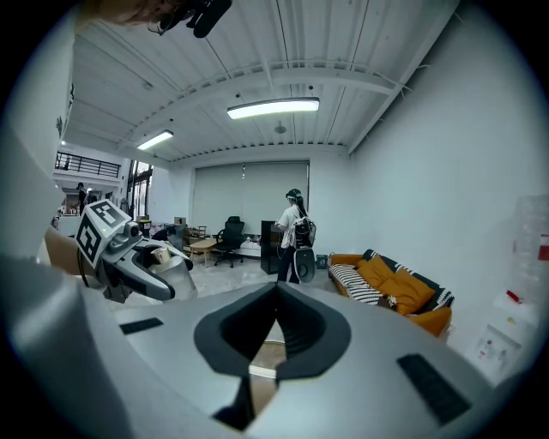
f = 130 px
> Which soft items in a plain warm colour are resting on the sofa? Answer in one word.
Cushions
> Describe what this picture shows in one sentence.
A wide-angle view over a grey gripper shows a white room with a person standing in the middle, a sofa on the right, an office chair further back and a device with black-and-white square markers on the left.
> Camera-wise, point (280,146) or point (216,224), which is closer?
point (280,146)
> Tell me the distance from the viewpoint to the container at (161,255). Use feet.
0.5 ft
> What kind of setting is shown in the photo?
It is a bright indoor room with white walls and a white ceiling with beams.
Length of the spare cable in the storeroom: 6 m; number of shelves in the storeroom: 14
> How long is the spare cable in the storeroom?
The spare cable in the storeroom is 6 m long.
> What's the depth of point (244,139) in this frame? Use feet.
9.3 ft
